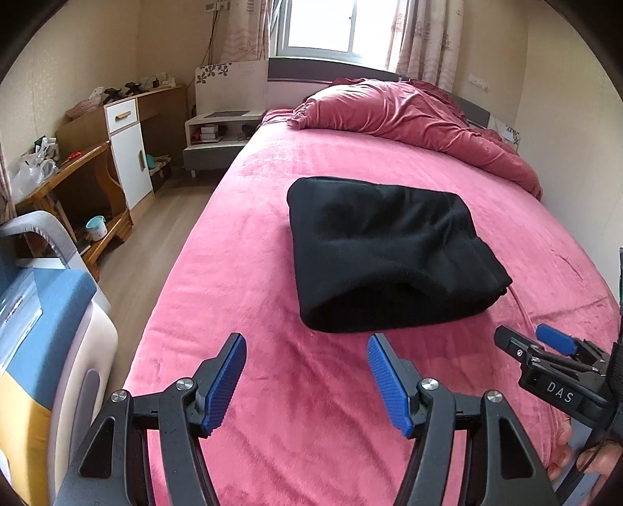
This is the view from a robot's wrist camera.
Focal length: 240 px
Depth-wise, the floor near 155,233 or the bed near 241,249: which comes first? the bed
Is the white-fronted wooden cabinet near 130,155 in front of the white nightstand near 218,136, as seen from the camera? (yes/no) yes
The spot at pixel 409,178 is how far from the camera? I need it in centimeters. about 60.3cm
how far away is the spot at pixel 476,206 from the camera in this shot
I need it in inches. about 21.7in
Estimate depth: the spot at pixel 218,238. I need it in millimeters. about 366mm
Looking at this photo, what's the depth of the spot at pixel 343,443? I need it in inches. about 6.9in
